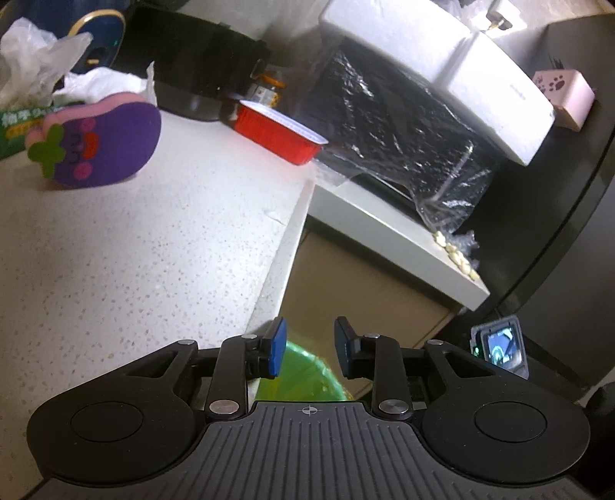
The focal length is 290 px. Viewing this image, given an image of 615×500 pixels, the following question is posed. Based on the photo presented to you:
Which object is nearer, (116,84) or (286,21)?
(116,84)

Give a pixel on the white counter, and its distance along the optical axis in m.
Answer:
(135, 246), 0.153 m

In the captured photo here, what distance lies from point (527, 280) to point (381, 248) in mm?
321

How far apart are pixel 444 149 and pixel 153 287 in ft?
1.827

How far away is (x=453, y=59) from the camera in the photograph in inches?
15.51

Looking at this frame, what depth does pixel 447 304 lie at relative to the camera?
51.6 cm

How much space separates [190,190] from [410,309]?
461 millimetres

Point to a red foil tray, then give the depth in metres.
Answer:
[277,131], 0.447 metres

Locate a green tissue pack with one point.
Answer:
(19, 127)

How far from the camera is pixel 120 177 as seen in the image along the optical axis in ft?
0.623

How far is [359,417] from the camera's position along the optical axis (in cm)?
5.6

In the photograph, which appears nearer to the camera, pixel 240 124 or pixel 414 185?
pixel 240 124

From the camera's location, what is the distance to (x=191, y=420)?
5.2 centimetres

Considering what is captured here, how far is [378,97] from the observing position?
1.570ft

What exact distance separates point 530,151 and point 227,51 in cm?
61.2

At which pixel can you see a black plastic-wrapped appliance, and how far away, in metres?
(404,142), 0.511 metres

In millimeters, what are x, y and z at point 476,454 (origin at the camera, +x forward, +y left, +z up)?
(38, -34, -40)

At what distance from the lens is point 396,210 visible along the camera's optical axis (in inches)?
23.25

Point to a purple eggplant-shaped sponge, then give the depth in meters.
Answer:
(100, 146), 0.155 meters

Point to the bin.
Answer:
(304,373)

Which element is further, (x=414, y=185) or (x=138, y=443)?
(x=414, y=185)

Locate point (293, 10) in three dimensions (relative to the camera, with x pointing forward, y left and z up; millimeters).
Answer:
(516, 34, 603)

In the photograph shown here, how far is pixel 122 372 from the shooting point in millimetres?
65
